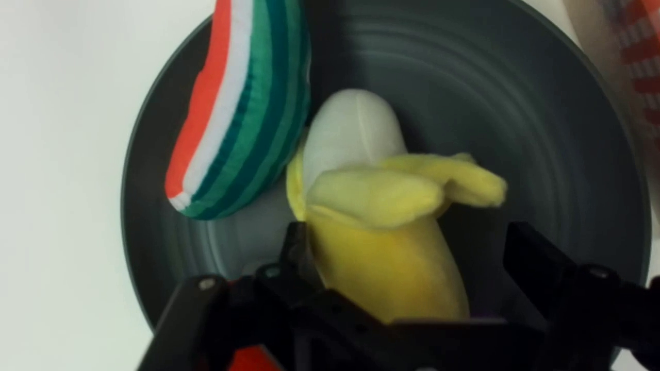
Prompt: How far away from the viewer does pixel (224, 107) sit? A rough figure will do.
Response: 15 cm

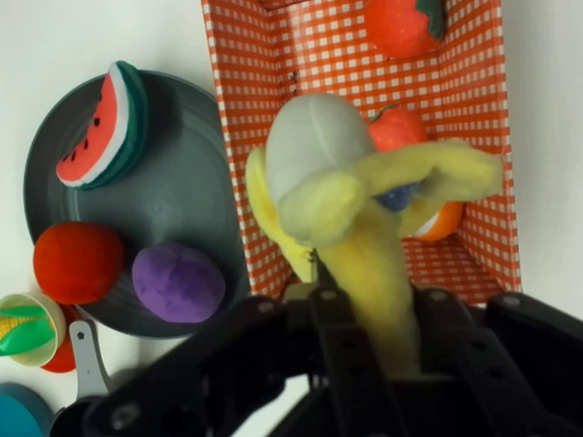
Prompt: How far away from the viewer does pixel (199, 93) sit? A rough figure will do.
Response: 38 cm

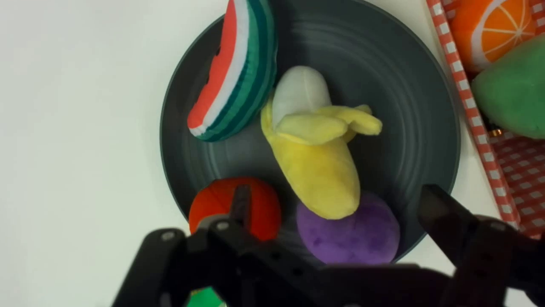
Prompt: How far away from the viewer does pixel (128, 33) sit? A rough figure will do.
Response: 32 cm

